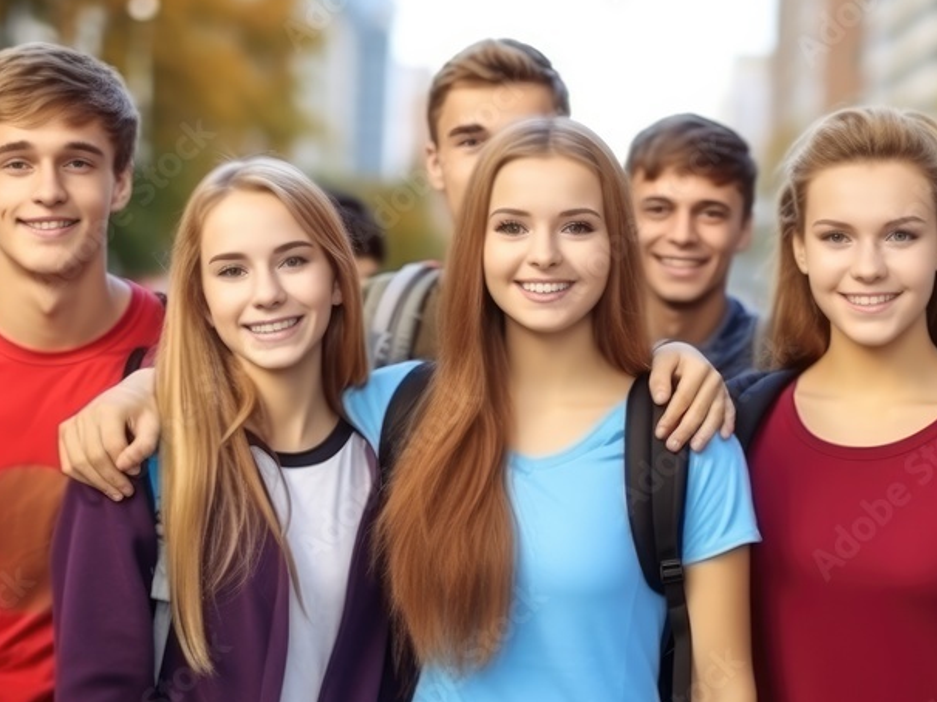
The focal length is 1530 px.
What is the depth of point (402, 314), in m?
4.340
